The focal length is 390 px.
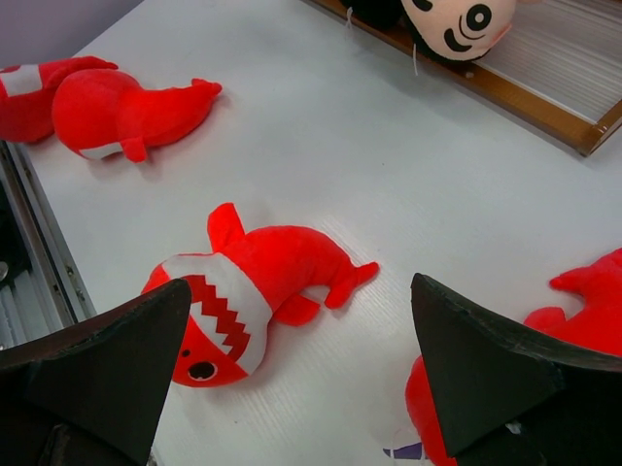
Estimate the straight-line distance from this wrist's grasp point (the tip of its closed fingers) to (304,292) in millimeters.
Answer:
231

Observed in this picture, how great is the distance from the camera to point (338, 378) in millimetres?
342

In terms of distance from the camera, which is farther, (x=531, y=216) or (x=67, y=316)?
(x=67, y=316)

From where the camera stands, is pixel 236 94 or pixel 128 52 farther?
pixel 128 52

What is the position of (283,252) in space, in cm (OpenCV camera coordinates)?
(-2.5, 1.4, 32.8)

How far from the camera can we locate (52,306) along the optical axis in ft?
1.516

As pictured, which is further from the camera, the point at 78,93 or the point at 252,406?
the point at 78,93

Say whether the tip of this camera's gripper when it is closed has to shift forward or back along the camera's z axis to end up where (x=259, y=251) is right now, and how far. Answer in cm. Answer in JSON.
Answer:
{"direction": "forward", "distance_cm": 17.5}

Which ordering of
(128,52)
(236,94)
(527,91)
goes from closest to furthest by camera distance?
(527,91) → (236,94) → (128,52)

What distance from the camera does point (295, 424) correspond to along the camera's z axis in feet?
1.102

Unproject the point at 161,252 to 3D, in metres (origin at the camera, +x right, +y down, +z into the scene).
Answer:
(-0.177, 0.020, 0.449)

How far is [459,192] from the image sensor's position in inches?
14.97

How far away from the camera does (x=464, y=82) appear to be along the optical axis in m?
0.415

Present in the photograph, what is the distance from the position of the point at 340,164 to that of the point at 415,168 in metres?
0.082

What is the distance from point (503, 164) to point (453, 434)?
337 mm

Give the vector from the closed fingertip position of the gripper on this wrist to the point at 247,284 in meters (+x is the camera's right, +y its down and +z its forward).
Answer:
(-0.048, 0.020, 0.161)

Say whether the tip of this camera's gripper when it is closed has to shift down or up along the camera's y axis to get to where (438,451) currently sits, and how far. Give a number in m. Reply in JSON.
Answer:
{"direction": "down", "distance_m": 0.112}

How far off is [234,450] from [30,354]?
31.4 centimetres

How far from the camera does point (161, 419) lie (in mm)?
370

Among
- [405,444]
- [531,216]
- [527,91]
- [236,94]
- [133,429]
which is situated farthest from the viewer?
[236,94]

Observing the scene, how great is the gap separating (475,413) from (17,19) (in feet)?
2.766

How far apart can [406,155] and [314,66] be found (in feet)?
0.623

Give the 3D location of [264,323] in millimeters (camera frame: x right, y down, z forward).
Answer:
(-41, 75, 328)

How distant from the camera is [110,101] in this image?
46.5cm

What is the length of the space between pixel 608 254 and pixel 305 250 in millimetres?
247

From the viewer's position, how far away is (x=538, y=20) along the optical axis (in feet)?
1.410

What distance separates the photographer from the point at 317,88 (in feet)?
1.590
